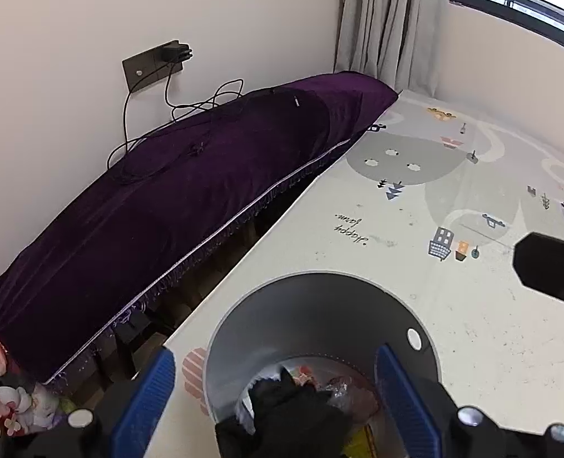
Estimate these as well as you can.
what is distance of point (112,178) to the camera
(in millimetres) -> 702 millimetres
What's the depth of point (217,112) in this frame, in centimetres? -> 86.5 centimetres
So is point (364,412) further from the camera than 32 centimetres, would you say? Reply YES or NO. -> YES
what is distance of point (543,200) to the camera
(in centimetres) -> 87.5 centimetres
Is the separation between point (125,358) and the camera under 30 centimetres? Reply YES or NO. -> NO
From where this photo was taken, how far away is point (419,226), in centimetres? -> 77.9 centimetres
